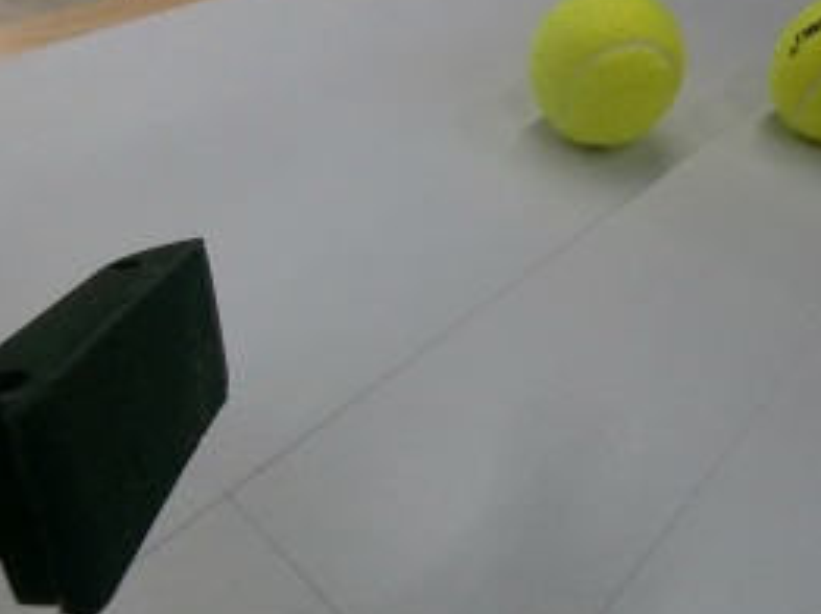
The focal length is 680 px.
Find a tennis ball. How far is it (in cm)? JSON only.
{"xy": [609, 42], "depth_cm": 26.6}
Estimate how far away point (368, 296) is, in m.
0.234
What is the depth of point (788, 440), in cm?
20.1
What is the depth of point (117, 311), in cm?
7.2
